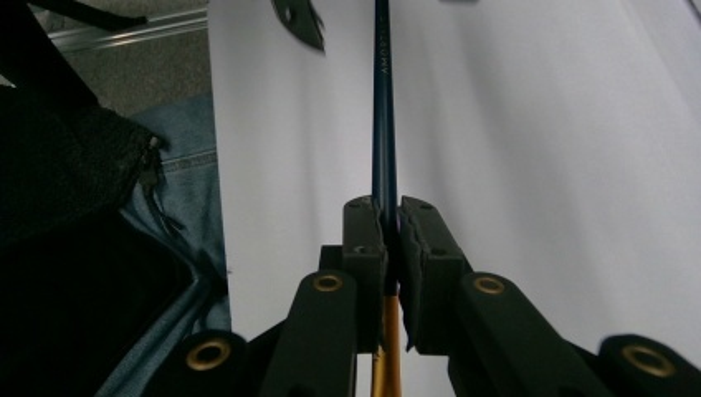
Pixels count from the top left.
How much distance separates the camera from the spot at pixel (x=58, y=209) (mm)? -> 272
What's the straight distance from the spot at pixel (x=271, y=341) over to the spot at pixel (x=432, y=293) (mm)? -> 31
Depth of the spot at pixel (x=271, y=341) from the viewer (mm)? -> 61
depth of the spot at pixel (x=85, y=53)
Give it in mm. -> 966
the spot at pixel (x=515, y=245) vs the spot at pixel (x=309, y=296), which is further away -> spot at pixel (x=515, y=245)
